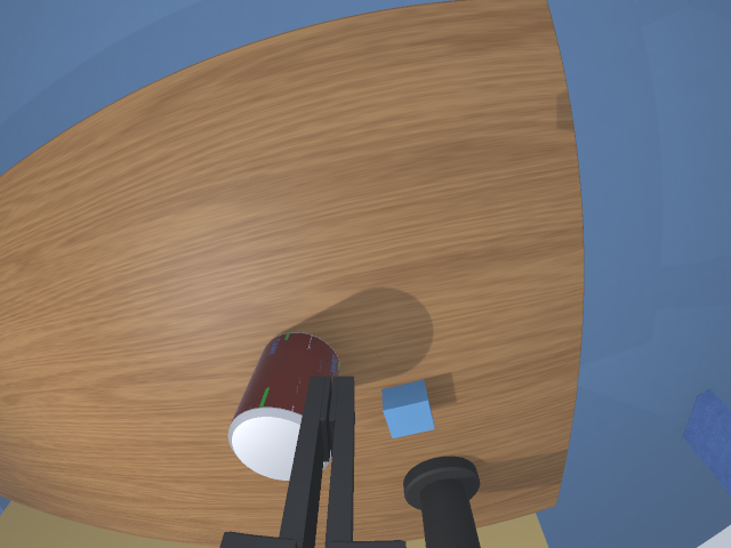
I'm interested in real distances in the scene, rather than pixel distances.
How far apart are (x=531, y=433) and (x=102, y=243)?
0.49 meters

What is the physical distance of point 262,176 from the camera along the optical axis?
10.85 inches

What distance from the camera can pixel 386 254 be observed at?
0.30 meters

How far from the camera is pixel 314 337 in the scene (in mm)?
316

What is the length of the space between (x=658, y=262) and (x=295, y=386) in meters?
1.43

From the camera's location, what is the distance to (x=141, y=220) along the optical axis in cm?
28.7

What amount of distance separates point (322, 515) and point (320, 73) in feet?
1.64

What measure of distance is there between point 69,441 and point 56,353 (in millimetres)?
179

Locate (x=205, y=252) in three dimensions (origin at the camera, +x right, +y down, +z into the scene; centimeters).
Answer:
(-13.7, -1.8, 29.7)

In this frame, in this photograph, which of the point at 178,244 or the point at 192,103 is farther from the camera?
the point at 178,244

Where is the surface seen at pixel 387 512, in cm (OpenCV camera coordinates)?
(2.9, 30.9, 41.6)

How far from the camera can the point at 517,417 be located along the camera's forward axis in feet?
1.18

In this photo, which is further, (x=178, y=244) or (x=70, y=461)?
(x=70, y=461)

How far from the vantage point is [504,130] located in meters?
0.26

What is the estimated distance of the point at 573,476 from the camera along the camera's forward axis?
148.3 centimetres

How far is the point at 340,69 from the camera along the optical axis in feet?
0.81

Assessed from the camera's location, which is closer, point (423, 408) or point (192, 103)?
point (192, 103)
